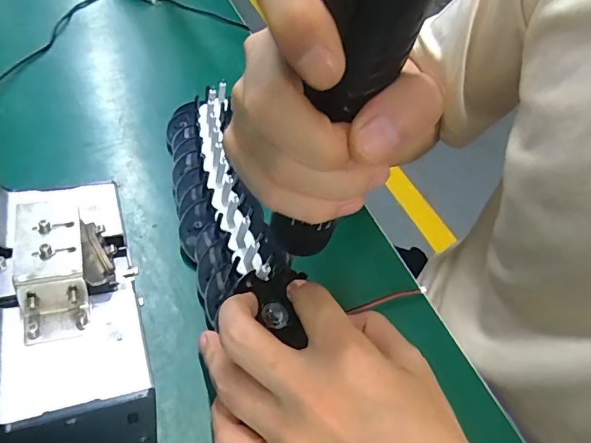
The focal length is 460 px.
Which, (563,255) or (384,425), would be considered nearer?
(384,425)

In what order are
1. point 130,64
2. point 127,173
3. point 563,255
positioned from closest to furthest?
point 563,255, point 127,173, point 130,64

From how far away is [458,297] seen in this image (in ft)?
1.282

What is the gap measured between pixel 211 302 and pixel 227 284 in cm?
1.6

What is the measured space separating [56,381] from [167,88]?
357 millimetres

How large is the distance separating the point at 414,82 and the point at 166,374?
0.203 meters

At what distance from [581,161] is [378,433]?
0.560ft

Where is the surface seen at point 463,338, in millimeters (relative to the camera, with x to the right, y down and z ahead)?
(128, 89, 356)

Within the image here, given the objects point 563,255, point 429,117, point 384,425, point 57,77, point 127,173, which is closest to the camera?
point 429,117

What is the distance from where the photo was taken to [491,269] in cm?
33.9

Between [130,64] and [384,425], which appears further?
[130,64]

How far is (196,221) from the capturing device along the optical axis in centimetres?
32.5

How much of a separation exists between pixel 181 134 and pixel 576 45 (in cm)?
28.7

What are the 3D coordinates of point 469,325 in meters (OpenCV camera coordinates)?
(0.135, 0.081, 0.362)

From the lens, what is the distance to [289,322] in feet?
0.875

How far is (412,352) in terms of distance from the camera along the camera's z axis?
24.0 cm

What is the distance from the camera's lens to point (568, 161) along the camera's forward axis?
25.0 cm

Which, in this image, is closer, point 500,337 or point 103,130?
point 500,337

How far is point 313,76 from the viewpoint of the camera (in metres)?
0.143

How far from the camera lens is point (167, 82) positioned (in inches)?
18.59

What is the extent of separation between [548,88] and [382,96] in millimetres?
154

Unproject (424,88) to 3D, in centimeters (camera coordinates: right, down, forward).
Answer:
(4.4, -4.6, 16.1)

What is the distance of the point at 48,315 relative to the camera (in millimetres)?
182
